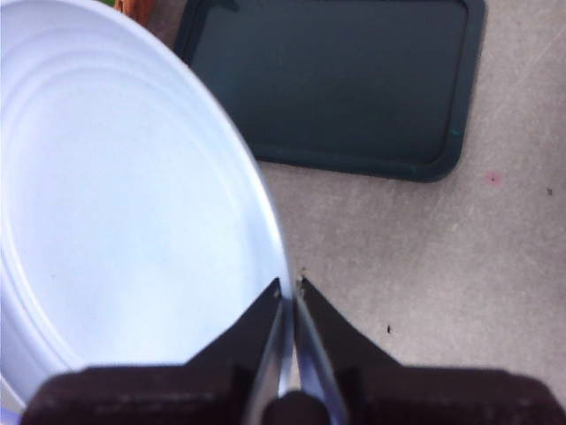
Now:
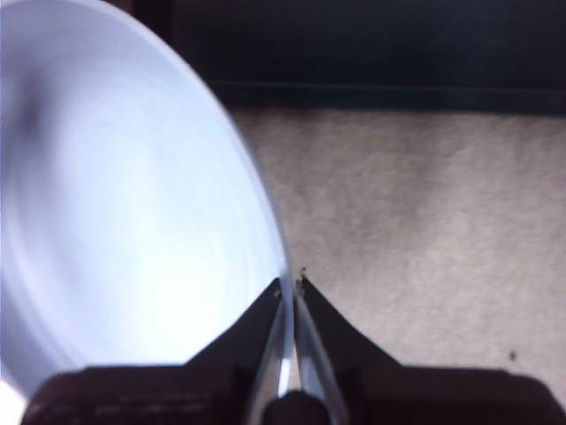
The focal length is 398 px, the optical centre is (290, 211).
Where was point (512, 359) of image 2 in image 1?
[389, 331]
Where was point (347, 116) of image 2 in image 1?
[297, 169]
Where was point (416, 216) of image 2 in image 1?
[334, 234]
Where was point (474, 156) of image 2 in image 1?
[370, 199]
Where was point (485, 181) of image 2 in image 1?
[376, 215]
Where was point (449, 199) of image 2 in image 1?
[355, 224]
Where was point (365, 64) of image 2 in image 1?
[311, 140]
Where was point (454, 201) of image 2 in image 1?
[358, 226]
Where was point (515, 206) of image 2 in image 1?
[392, 230]
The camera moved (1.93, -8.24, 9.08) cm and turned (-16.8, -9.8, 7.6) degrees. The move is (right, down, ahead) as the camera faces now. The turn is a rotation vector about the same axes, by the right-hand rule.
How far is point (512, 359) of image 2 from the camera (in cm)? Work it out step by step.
Match in image 1: (389, 331)
Lens distortion: small
With the camera's turn undone = (389, 331) rotated by (16.8, 9.8, -7.6) degrees = (468, 196)
Disparity in y = 196 − 359 = -163 px
Pixels from centre = 196 − 211 = -15 px
Depth = (focal length × move down − pixels from centre × move ahead) / disparity = (398 × (-8.24) − (-15) × 9.08) / (-163) = (-3279.52 − (-136.2)) / (-163) = -3143.32 / (-163) = 19.3 cm
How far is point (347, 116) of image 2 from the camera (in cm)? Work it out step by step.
Match in image 1: (297, 169)
Lens distortion: small
With the camera's turn undone = (297, 169) rotated by (16.8, 9.8, -7.6) degrees = (355, 36)
Disparity in y = 36 − 116 = -80 px
Pixels from centre = 36 − 211 = -175 px
Depth = (focal length × move down − pixels from centre × move ahead) / disparity = (398 × (-8.24) − (-175) × 9.08) / (-80) = (-3279.52 − (-1589)) / (-80) = -1690.52 / (-80) = 21.1 cm
